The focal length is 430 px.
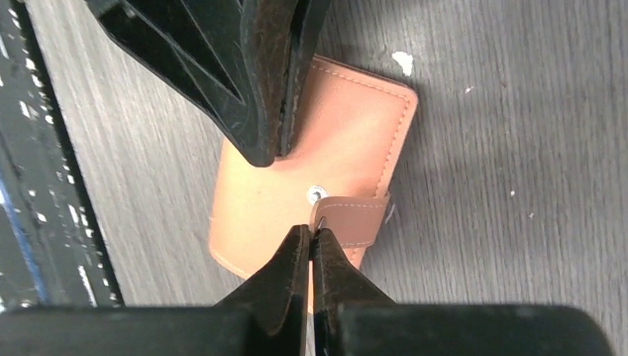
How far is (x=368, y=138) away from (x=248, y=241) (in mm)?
75

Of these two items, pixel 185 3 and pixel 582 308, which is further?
pixel 582 308

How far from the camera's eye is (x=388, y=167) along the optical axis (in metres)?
0.166

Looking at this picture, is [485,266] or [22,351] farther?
[485,266]

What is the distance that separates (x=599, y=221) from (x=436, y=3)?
0.340 feet

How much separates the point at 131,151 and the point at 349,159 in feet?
0.419

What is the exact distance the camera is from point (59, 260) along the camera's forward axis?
0.275 metres

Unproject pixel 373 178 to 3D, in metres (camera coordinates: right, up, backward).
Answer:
(0.024, 0.000, -0.169)

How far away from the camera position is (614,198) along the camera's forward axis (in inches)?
6.20

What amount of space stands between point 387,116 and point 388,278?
0.260ft

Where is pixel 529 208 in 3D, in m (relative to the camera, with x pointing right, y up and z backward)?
(0.086, -0.012, -0.169)

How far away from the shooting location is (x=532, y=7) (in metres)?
0.150

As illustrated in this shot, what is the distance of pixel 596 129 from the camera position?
0.153m

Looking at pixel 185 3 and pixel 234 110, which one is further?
pixel 234 110

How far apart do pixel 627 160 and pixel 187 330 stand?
6.80 inches

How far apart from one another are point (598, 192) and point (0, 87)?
310 mm

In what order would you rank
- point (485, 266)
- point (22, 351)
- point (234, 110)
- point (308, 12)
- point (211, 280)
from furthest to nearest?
1. point (211, 280)
2. point (485, 266)
3. point (234, 110)
4. point (308, 12)
5. point (22, 351)

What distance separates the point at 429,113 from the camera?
17.2 cm

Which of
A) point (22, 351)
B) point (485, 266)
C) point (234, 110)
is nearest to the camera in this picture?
point (22, 351)

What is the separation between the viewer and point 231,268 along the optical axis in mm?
207

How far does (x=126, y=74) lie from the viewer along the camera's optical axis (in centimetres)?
21.8

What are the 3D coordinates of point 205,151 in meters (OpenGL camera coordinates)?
(-0.054, 0.013, -0.215)

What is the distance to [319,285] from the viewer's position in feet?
0.300
